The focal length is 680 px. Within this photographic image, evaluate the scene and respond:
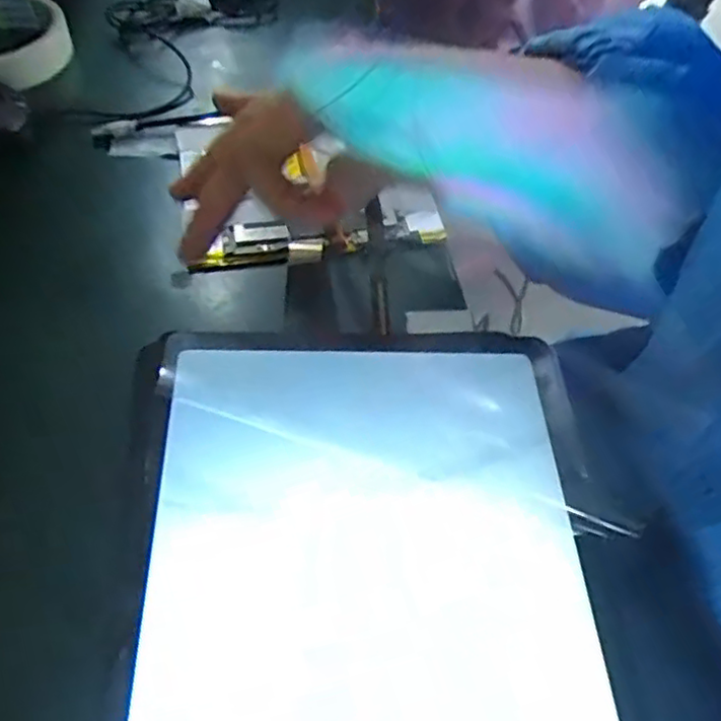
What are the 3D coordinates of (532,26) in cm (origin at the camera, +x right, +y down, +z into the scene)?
(15.5, -30.0, 64.5)

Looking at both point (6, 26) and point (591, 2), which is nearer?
point (6, 26)

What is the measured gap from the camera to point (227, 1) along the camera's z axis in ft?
1.594

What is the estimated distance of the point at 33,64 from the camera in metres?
0.415

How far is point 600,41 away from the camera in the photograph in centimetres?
24.5

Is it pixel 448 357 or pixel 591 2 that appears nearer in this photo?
pixel 448 357

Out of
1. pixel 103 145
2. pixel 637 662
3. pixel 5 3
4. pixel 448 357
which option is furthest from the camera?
pixel 5 3

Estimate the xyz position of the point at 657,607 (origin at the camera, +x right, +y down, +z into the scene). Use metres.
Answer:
(0.091, 0.076, 0.211)

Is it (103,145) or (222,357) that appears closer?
(222,357)

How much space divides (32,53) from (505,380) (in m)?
0.348

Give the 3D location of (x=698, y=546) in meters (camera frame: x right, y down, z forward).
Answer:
(0.106, 0.059, 0.218)

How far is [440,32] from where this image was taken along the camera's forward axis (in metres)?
0.683

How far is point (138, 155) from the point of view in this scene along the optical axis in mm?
383

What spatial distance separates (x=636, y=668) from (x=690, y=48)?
0.214m

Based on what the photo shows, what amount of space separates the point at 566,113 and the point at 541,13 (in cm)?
42.6

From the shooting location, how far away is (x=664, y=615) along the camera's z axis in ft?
0.689

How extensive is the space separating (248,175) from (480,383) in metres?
0.119

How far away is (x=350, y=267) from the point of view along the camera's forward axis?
311 millimetres

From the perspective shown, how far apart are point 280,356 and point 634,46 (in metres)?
0.165

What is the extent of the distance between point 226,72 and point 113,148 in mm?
111

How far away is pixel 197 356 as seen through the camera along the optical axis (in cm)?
26.0

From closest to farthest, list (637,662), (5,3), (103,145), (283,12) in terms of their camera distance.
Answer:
(637,662) < (103,145) < (5,3) < (283,12)

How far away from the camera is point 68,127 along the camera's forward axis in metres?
0.394
